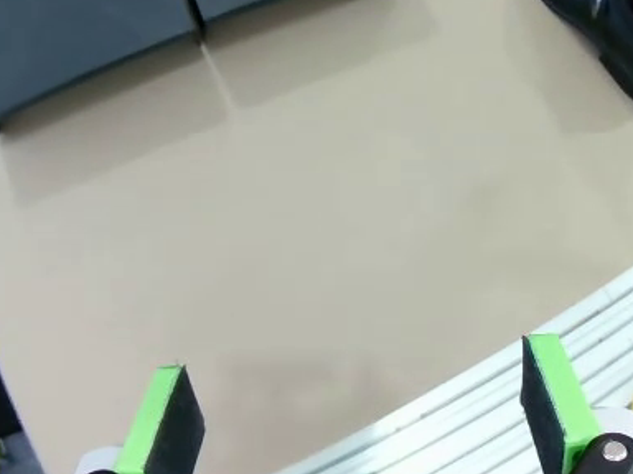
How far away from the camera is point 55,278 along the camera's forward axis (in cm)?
50.2

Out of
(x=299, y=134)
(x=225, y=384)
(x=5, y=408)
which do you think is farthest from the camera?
(x=5, y=408)

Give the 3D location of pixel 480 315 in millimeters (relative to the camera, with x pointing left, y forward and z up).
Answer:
(-142, 507, -69)

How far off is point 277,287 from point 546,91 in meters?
0.32

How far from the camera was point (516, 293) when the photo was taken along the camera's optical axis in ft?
1.68

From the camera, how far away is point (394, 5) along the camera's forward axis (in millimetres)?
563

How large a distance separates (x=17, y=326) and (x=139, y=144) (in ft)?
0.66

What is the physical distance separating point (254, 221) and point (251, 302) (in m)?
0.07

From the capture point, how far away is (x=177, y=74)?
54.2cm

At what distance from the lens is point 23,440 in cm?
126.1

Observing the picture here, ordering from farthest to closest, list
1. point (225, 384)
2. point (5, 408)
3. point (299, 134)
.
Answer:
point (5, 408) > point (299, 134) > point (225, 384)

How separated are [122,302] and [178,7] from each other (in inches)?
10.19

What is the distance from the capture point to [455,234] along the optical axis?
1.708 ft

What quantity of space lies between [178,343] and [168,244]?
0.09m

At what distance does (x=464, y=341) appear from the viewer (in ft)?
1.65

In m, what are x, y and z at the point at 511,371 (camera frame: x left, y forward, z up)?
(-0.217, 0.637, -0.153)

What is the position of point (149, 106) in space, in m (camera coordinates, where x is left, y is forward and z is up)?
(0.157, 0.536, 0.120)

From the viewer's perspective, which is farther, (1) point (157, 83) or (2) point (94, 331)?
(1) point (157, 83)

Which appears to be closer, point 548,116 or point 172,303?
point 172,303

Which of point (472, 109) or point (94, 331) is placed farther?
point (472, 109)

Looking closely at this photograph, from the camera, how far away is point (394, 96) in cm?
54.4

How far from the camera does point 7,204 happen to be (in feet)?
1.69

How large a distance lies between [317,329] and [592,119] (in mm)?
340
